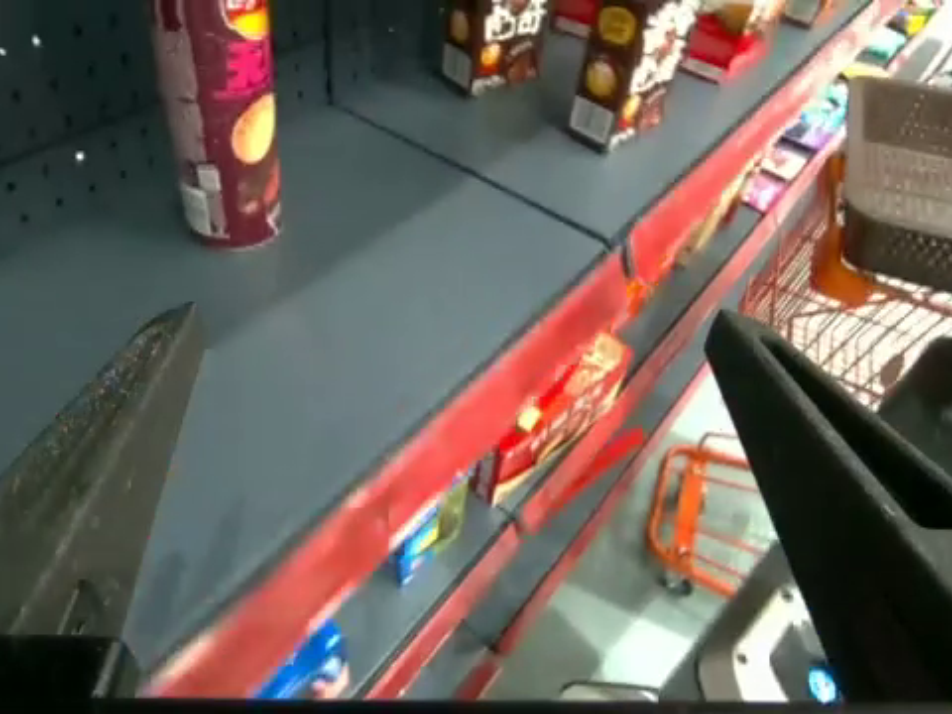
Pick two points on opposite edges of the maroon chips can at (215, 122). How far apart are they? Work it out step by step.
True size ≈ 6.0 cm
Edges: (169, 126), (273, 118)
Size in the image = √((273 - 169)² + (126 - 118)²) = 104 px
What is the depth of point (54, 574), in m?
0.071
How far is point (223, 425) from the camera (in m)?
0.335
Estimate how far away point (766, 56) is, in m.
0.713
